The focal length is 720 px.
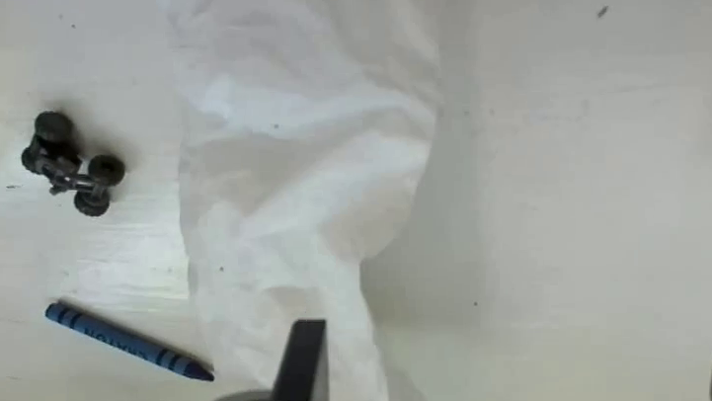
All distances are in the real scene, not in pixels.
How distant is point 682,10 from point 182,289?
225mm

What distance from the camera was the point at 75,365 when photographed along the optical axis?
374mm

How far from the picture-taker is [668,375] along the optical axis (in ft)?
0.825

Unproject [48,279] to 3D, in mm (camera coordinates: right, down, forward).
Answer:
(-145, 38, 348)

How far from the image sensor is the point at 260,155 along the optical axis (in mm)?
229

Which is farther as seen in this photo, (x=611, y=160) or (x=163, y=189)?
(x=163, y=189)

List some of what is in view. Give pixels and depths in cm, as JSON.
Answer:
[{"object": "white crumpled sheet", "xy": [307, 123], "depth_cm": 22.3}, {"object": "tabletop", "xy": [641, 184], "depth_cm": 22.3}, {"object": "blue crayon", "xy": [128, 342], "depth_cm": 34.1}]

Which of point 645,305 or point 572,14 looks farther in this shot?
point 645,305

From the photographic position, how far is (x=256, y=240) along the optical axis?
23.1cm

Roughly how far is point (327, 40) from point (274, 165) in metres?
0.041

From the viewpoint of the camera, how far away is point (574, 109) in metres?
0.221

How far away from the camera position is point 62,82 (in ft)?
0.946

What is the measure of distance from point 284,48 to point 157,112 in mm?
80

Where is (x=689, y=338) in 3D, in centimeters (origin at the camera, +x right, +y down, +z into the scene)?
(11.5, 4.7, 24.2)

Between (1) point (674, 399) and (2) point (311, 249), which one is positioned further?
(1) point (674, 399)

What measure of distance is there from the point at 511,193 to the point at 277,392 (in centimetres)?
13.8

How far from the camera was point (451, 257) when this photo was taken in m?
0.261

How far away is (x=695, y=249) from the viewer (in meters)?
0.226
